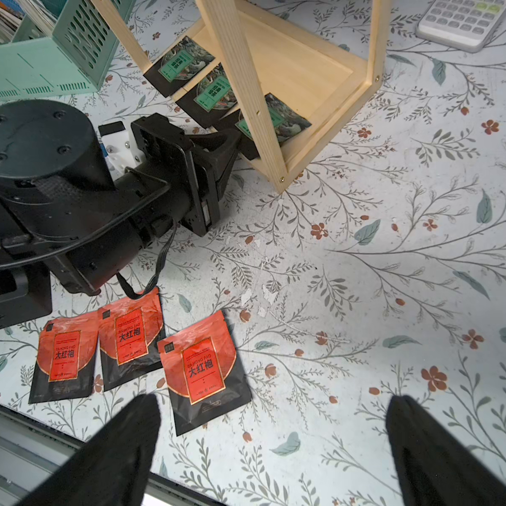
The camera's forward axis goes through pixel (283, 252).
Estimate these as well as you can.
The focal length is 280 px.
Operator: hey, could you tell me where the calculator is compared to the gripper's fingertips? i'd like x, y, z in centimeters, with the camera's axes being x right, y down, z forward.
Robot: 22.0, -30.3, 24.6
